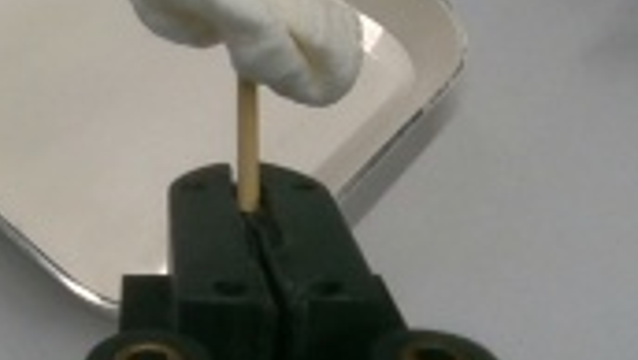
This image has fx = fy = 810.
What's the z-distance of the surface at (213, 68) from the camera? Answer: 22.7 centimeters
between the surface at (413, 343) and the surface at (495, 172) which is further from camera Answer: The surface at (495, 172)
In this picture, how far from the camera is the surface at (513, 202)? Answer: 23.6 centimeters
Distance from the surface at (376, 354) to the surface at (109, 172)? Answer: 13.4 centimeters
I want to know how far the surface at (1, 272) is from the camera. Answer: 17.2 centimeters
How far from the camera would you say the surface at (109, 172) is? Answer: 19.5 centimeters
